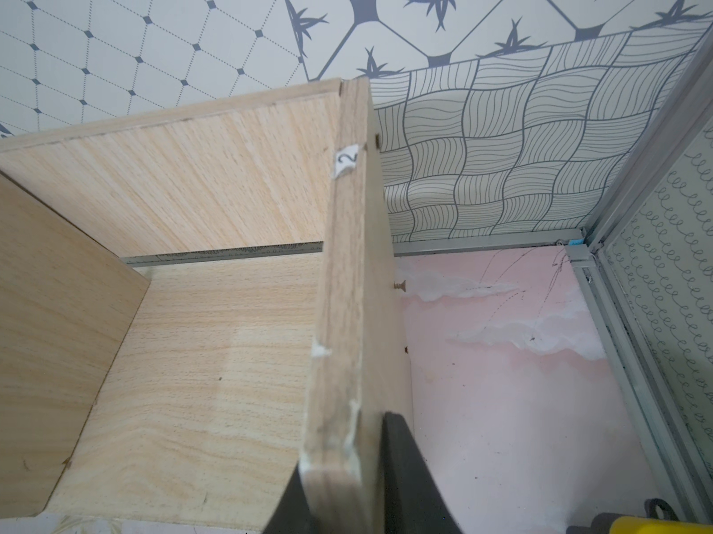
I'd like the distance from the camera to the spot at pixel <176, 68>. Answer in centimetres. 31.8 centimeters.
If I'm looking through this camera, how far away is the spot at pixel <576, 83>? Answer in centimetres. 31.3 centimeters.
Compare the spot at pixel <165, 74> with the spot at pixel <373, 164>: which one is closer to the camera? The spot at pixel <373, 164>.
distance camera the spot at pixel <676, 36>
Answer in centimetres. 27.7 centimeters.
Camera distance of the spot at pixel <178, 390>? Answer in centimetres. 19.5 centimeters.
